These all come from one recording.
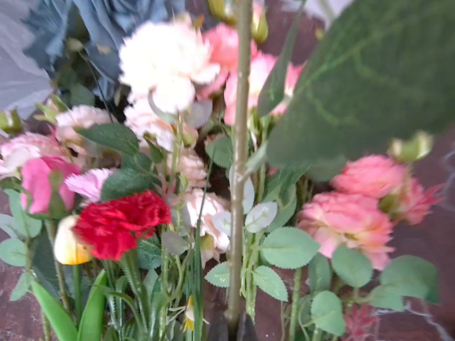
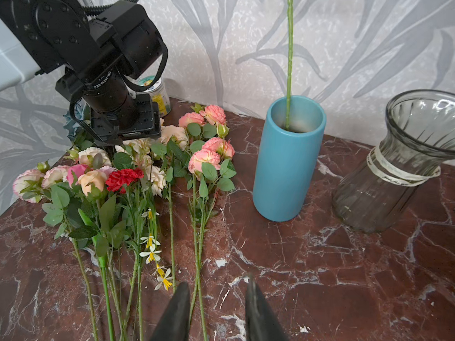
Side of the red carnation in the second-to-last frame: left.
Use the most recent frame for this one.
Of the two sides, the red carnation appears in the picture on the left.
